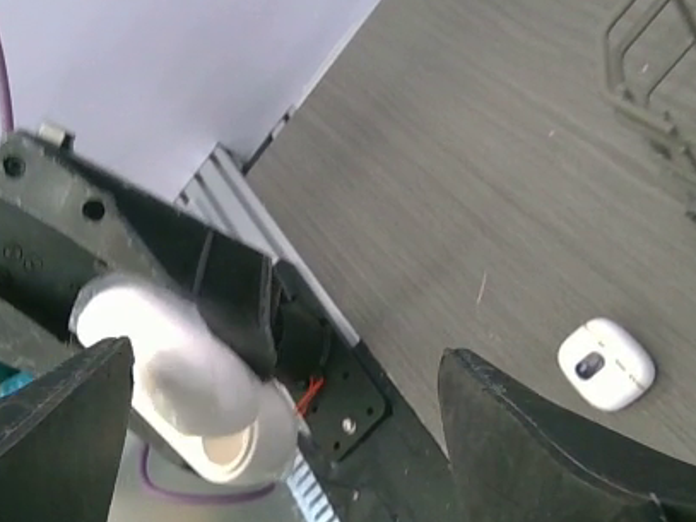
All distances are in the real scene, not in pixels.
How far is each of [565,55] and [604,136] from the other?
0.267 feet

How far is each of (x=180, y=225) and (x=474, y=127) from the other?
371 mm

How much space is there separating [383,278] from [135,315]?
1.338 ft

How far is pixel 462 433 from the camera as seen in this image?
0.130m

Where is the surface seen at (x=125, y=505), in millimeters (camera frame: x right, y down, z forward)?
(-232, 256, 674)

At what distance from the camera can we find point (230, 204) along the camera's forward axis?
724 mm

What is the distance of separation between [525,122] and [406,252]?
13.5cm

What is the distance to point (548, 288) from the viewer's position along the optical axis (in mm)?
469

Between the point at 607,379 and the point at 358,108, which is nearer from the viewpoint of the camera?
the point at 607,379

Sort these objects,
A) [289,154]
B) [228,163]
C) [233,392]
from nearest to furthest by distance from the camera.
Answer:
[233,392] → [289,154] → [228,163]

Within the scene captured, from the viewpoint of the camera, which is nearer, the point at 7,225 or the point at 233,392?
the point at 233,392

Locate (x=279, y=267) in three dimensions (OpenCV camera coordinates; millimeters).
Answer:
(-66, 7, 633)

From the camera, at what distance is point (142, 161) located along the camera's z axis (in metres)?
0.747

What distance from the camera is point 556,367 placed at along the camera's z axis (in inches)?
17.56

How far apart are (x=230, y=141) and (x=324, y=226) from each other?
0.226m

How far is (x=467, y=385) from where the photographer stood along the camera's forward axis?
4.97 inches

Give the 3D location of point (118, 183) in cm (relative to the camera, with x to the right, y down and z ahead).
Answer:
(-7.9, -2.7, 22.7)

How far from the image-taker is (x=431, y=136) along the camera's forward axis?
22.84 inches

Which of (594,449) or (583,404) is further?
(583,404)

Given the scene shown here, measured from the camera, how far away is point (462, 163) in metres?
0.549

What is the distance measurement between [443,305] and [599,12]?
24.6 cm

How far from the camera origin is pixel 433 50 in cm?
61.0

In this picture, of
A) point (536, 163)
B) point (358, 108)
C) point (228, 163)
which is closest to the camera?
point (536, 163)
